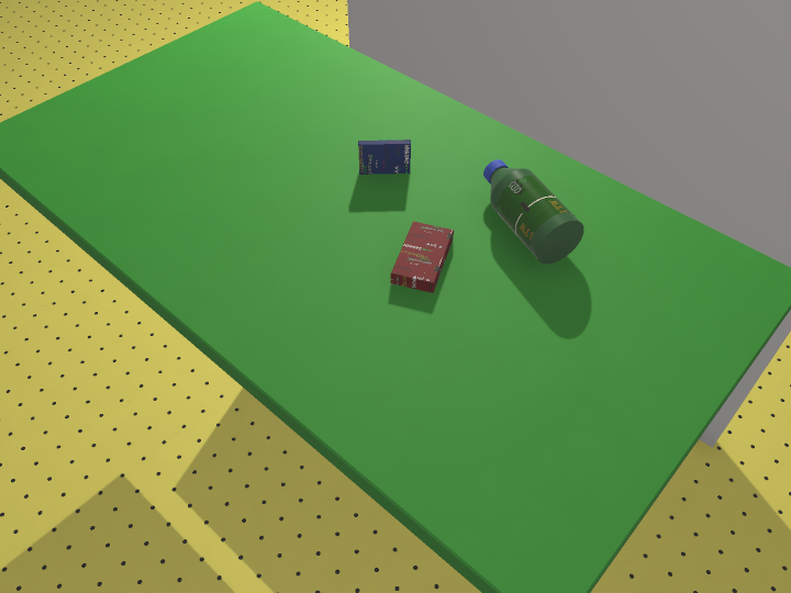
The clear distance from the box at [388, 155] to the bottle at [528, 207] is 9.7 cm.
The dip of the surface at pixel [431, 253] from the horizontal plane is 0°.
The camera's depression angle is 49°.
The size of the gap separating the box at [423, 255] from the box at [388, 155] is 10.9 cm.
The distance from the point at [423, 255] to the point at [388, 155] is 17.1 cm.
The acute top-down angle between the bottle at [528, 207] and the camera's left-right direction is 63°.
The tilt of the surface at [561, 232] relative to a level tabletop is 90°.
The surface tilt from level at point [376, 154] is 90°.
